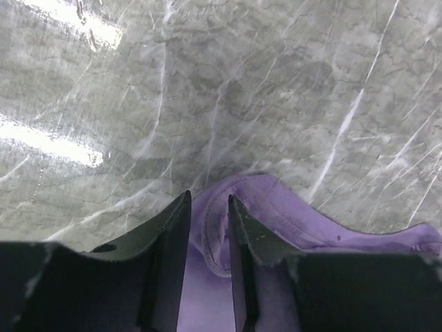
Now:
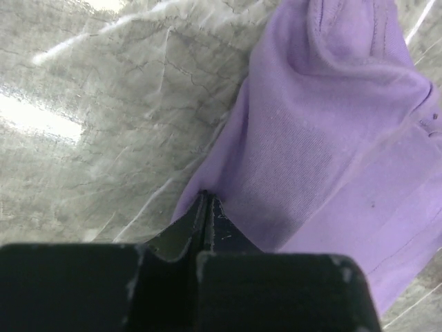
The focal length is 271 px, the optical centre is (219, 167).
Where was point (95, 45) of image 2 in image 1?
[78, 230]
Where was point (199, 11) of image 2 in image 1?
[148, 200]
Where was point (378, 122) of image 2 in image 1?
hidden
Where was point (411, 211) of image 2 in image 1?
hidden
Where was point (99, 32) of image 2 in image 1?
[80, 222]
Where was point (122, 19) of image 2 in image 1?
[95, 213]
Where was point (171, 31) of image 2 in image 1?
[129, 214]
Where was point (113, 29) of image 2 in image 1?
[89, 220]
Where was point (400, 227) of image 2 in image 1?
hidden
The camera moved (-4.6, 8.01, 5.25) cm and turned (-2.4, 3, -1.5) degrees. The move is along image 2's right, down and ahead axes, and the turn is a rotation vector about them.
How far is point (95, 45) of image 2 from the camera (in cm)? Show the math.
Same point in image 1: (78, 230)
Lens distortion: small
Without the rotation = (78, 230) rotated by (2.4, -3, 1.5) degrees = (59, 216)
Disparity in y = 216 − 45 = 171 px
Pixels from centre = 216 − 167 = 49 px
Depth = (focal length × move down − pixels from centre × move ahead) ÷ disparity = (271 × 8.01 − 49 × 5.25) ÷ 171 = (2170.71 − 257.25) ÷ 171 = 1913.46 ÷ 171 = 11.2 cm
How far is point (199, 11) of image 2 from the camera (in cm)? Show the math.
Same point in image 1: (148, 200)
Lens distortion: small
Without the rotation = (148, 200) rotated by (2.4, -3, 1.5) degrees = (132, 187)
Disparity in y = 187 − 11 = 176 px
Pixels from centre = 187 − 167 = 20 px
Depth = (focal length × move down − pixels from centre × move ahead) ÷ disparity = (271 × 8.01 − 20 × 5.25) ÷ 176 = (2170.71 − 105) ÷ 176 = 2065.71 ÷ 176 = 11.7 cm
